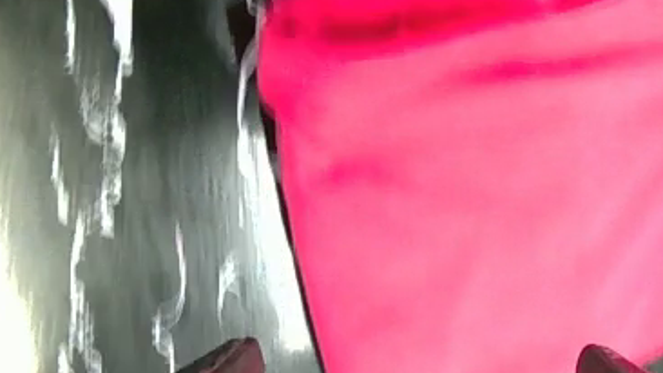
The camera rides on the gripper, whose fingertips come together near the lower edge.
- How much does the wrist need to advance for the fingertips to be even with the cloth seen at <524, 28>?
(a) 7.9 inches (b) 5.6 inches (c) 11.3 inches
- b
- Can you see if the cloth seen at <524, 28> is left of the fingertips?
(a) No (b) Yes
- a
